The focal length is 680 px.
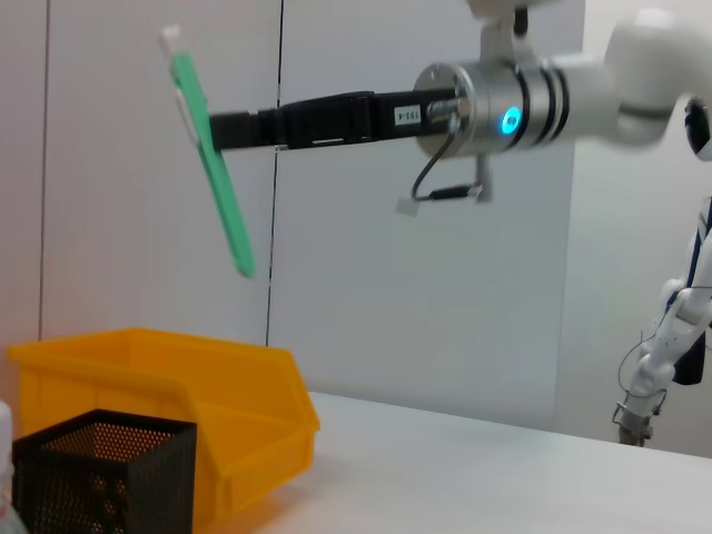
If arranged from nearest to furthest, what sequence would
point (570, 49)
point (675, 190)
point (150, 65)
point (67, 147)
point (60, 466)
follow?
point (60, 466) < point (67, 147) < point (150, 65) < point (570, 49) < point (675, 190)

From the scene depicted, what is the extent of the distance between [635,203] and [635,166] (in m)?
0.120

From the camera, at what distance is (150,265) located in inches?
28.55

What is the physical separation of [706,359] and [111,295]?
6.973ft

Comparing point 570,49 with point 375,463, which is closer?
point 375,463

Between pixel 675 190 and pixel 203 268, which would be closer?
pixel 203 268

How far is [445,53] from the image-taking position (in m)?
0.859

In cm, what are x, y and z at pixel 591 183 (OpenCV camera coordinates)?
(81.0, -29.1, 227.7)

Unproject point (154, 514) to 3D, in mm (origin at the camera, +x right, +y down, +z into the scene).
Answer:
(-103, 130, 362)

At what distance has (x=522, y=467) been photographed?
26.54 inches

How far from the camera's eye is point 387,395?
898 mm

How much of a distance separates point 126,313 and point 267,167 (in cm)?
32.4

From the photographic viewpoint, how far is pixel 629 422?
6.309 feet

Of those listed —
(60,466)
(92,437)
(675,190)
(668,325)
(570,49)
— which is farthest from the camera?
(675,190)

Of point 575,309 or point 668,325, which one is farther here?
point 575,309

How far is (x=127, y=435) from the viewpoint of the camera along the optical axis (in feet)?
1.361

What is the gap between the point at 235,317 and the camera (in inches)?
34.88

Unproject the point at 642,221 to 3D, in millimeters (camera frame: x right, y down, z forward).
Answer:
(960, -158, 2235)

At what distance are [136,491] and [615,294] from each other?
2.168m

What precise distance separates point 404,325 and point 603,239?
1.597 metres

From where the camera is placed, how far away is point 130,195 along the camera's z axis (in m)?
0.690

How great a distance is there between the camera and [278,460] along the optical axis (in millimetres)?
520

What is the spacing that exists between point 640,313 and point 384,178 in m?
1.654
